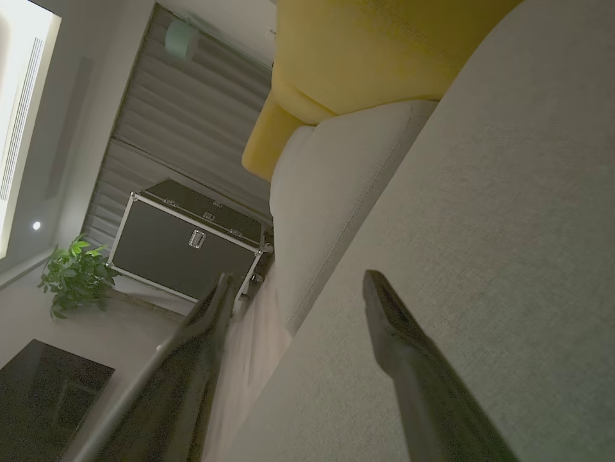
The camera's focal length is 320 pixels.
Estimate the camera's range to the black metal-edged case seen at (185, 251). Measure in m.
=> Roughly 2.698 m
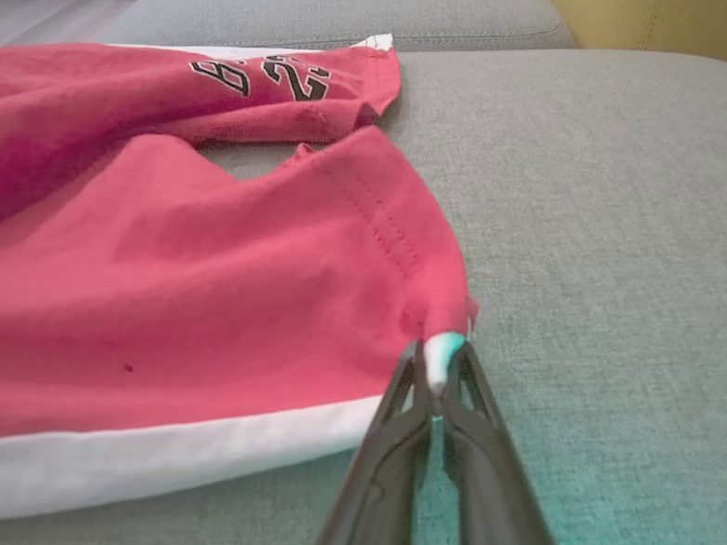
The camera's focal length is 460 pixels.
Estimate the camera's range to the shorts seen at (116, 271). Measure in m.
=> Roughly 0.146 m
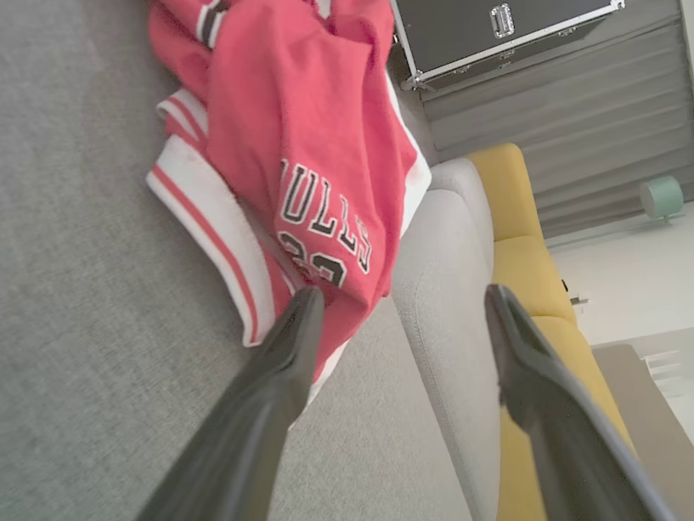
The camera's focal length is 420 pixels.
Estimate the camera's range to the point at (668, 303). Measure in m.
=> Roughly 1.882 m
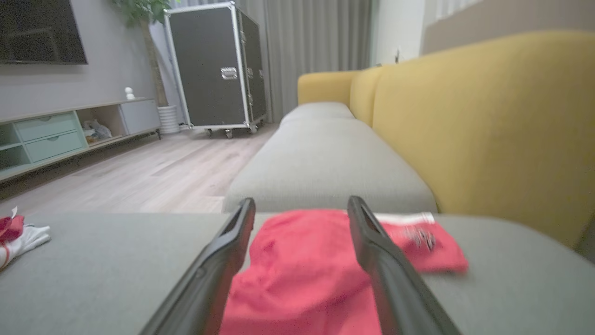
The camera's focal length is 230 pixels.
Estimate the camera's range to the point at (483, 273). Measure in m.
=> Roughly 0.267 m
